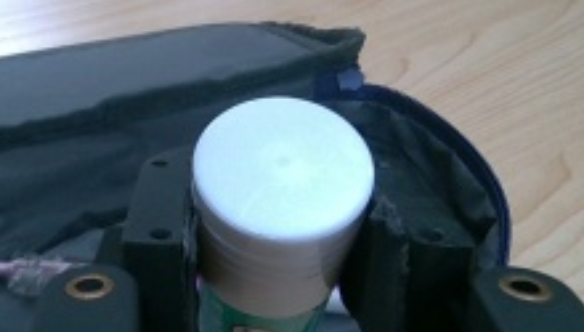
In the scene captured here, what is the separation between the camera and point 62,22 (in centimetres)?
31.4

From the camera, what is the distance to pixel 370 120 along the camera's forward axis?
0.263 m

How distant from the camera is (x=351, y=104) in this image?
0.850ft

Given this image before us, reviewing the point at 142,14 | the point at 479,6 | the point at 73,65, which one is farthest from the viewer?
the point at 479,6

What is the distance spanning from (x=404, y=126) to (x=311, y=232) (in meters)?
0.179

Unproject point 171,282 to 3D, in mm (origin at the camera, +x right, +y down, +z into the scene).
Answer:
(-17, 16, 77)

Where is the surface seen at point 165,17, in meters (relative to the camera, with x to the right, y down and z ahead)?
(-0.075, -0.088, 0.338)

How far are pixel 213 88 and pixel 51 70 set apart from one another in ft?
0.243

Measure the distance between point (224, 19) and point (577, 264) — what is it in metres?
0.224

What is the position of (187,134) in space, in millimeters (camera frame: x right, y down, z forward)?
(-42, -13, 225)

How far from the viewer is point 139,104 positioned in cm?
20.7

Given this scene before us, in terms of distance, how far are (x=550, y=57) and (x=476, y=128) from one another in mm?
104

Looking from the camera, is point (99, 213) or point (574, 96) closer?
point (99, 213)

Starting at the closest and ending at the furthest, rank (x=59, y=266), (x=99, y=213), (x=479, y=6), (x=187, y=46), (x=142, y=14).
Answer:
(x=59, y=266) → (x=99, y=213) → (x=187, y=46) → (x=142, y=14) → (x=479, y=6)

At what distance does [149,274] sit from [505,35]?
0.365 m

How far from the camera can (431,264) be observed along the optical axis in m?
0.079

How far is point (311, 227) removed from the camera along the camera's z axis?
0.085 meters

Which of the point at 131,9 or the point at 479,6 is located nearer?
the point at 131,9

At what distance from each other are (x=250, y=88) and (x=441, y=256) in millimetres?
160

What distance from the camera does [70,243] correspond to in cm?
20.3

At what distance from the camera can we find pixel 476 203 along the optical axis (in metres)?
0.232

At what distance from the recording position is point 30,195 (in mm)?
198

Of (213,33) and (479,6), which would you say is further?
(479,6)
